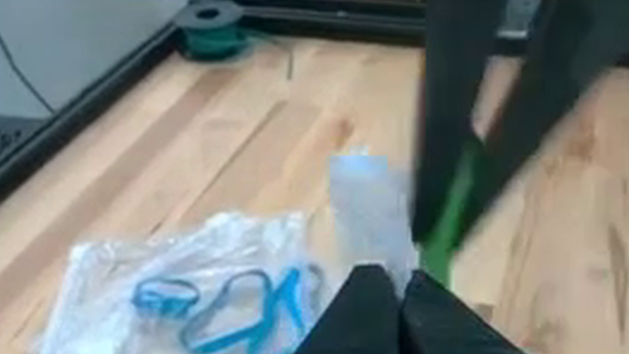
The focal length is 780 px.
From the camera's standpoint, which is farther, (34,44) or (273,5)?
(34,44)

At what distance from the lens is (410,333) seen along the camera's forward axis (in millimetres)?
84

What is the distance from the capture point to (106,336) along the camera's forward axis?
17.40 inches

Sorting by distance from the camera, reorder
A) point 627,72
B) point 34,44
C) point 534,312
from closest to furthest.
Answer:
point 534,312 < point 627,72 < point 34,44

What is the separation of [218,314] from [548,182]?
0.817 ft

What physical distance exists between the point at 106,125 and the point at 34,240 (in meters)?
0.151

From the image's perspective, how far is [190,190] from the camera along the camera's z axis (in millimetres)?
564

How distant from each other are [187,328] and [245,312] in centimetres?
3.4

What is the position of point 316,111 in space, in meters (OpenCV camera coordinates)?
(0.002, -0.055, 0.644)

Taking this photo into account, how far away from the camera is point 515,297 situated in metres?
0.449

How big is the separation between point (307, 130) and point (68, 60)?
204.2 centimetres

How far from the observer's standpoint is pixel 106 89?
68.1 centimetres

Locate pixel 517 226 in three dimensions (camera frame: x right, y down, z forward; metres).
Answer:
(0.132, 0.032, 0.503)

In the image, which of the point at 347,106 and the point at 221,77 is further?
the point at 221,77

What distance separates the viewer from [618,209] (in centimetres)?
51.0

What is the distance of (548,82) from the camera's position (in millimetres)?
140

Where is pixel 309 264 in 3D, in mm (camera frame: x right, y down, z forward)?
(-3, 54, 484)

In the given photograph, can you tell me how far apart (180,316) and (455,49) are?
0.343 meters

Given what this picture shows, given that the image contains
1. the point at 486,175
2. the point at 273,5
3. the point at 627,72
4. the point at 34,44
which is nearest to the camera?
the point at 486,175

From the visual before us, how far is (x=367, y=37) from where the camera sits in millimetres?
744

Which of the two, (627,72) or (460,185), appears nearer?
(460,185)

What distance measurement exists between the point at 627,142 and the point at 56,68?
215.8 cm

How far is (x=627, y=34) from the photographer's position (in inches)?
5.45
